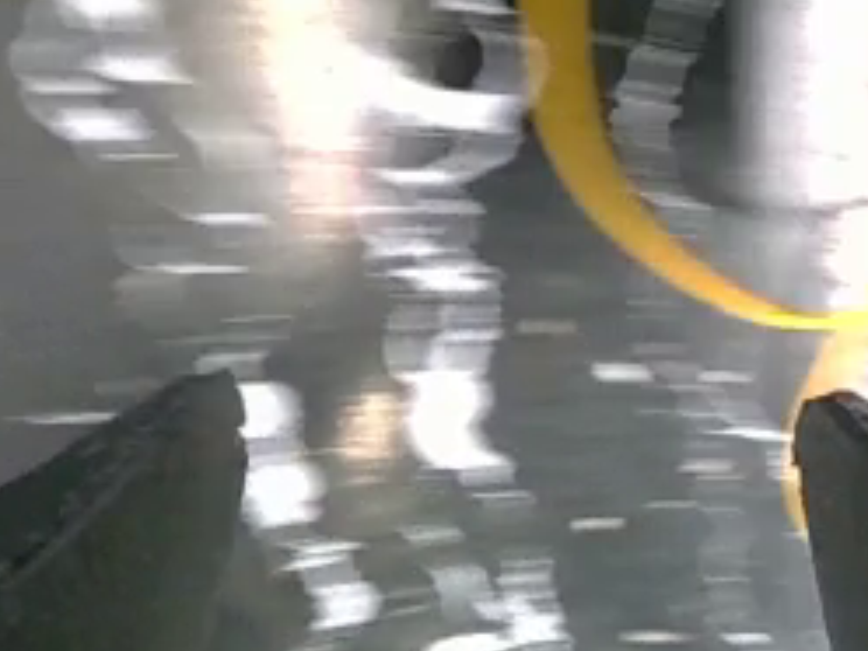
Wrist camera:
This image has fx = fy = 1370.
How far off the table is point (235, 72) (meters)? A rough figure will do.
0.00 meters.
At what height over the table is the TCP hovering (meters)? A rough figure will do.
0.07 meters.
